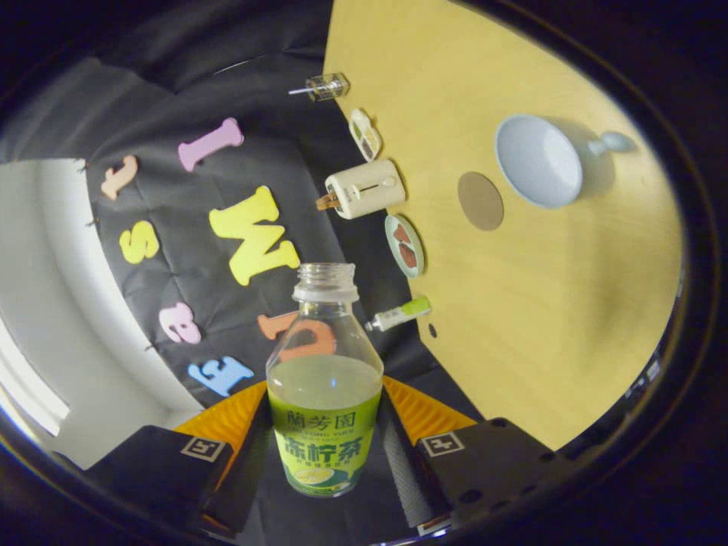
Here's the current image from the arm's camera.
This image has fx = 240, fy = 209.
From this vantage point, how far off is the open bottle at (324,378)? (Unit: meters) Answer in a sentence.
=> The open bottle at (324,378) sits about 0.096 metres away.
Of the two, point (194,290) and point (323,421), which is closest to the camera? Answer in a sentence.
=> Point (323,421) is closest.
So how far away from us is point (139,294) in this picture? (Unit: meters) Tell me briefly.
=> 0.805 metres, roughly.
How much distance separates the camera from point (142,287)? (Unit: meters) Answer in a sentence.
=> I'd estimate 0.802 metres.
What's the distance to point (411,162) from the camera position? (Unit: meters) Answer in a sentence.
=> I'd estimate 0.520 metres.
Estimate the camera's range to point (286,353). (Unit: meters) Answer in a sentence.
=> The depth is 0.104 metres.
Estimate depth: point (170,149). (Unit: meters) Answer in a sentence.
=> I'd estimate 0.643 metres.
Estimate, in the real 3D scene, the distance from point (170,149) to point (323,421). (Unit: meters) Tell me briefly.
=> About 1.169 metres, straight-line.
